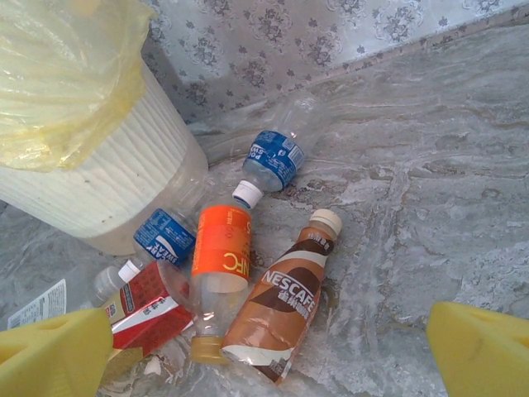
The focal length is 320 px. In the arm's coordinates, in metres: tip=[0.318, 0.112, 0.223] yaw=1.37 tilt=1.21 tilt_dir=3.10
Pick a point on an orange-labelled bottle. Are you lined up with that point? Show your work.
Orange-labelled bottle: at (219, 269)
Spot straight below the gripper: below the image
Offset right in the image ≈ -0.113 m
Offset up in the image ≈ 0.121 m
Image right, in the arm's axes = (cos(yaw), sin(yaw)) = (cos(1.37), sin(1.37)) = (0.199, 0.980)
Image up, in the arm's axes = (-sin(yaw), cos(yaw)) = (-0.980, 0.199)
Move = offset right × image right + offset up × image up = -0.113 × (0.199, 0.980) + 0.121 × (-0.980, 0.199) = (-0.141, -0.087) m
New position = tip + move = (0.318, 0.112) + (-0.141, -0.087) = (0.177, 0.025) m
Distance to move = √((-0.141)² + (-0.087)²) = 0.166 m
Lined up (within 0.02 m)? 0.166 ≥ 0.02, so no
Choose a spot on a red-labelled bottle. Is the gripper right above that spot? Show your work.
Red-labelled bottle: at (142, 304)
Spot straight below the gripper: below the image
Offset right in the image ≈ -0.186 m
Offset up in the image ≈ 0.094 m
Image right, in the arm's axes = (cos(yaw), sin(yaw)) = (cos(1.37), sin(1.37)) = (0.199, 0.980)
Image up, in the arm's axes = (-sin(yaw), cos(yaw)) = (-0.980, 0.199)
Move = offset right × image right + offset up × image up = -0.186 × (0.199, 0.980) + 0.094 × (-0.980, 0.199) = (-0.129, -0.164) m
New position = tip + move = (0.318, 0.112) + (-0.129, -0.164) = (0.189, -0.052) m
Distance to move = √((-0.129)² + (-0.164)²) = 0.209 m
Lined up (within 0.02 m)? 0.209 ≥ 0.02, so no
